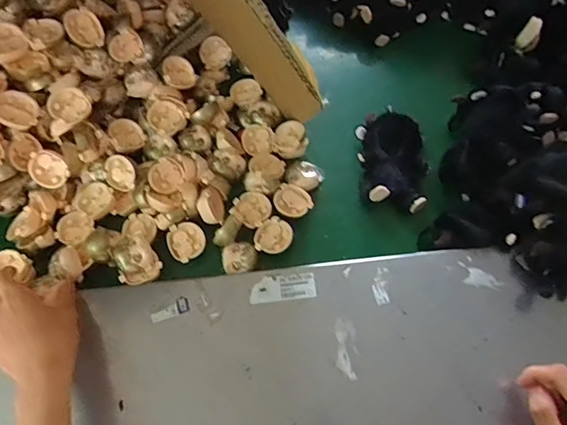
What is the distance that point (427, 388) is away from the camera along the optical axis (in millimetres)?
457

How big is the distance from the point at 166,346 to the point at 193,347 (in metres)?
0.031

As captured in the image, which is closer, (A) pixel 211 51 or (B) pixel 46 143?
(B) pixel 46 143

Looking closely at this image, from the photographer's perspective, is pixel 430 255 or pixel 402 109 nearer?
pixel 430 255

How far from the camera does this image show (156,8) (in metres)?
0.669

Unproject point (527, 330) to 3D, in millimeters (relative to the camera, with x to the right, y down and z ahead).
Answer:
(268, 129, 478)

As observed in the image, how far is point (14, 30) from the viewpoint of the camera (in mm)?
539

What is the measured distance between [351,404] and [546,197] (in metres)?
0.321

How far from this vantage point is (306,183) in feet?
1.997

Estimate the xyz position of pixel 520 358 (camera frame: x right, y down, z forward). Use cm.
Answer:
(25.3, 15.6, 46.4)

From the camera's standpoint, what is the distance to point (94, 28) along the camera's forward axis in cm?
58.7

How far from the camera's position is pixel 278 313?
1.650 ft

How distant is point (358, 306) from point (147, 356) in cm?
24.6

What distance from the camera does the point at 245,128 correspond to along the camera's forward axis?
0.665 m

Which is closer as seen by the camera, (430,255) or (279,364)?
(279,364)

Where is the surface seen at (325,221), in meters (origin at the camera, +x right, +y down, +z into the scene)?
(0.057, 0.012, 0.595)

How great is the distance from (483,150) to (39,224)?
0.583 meters

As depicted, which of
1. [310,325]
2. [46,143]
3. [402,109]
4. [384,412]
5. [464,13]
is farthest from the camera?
[464,13]

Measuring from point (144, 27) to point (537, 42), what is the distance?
59.9cm

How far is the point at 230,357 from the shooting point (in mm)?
481

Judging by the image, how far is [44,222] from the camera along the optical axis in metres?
0.572

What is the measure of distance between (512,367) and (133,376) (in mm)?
411

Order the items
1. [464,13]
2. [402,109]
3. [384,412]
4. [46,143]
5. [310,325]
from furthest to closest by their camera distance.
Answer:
[464,13] > [402,109] > [46,143] > [310,325] > [384,412]
